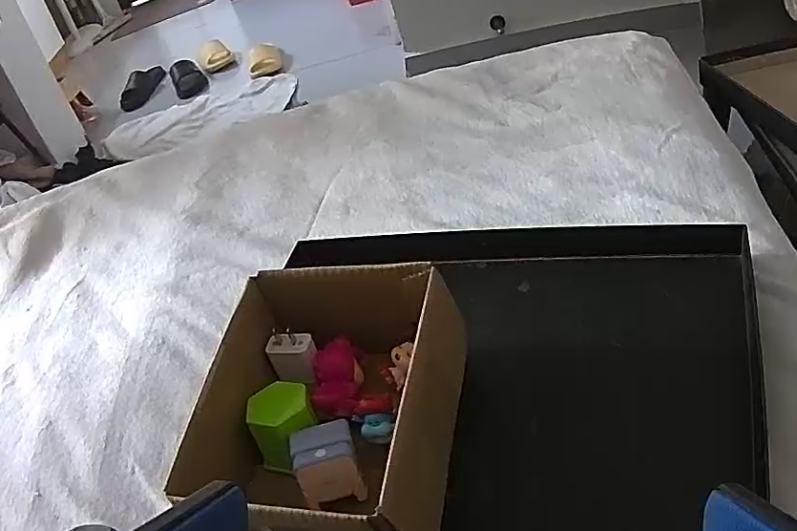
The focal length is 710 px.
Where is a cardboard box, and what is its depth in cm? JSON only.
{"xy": [376, 305], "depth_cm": 53.9}
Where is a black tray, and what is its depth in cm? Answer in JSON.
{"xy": [573, 516], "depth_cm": 45.7}
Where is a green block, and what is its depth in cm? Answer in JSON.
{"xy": [281, 409], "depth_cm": 49.4}
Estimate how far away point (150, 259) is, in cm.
77.8
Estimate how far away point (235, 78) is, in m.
2.135
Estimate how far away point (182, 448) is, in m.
0.438
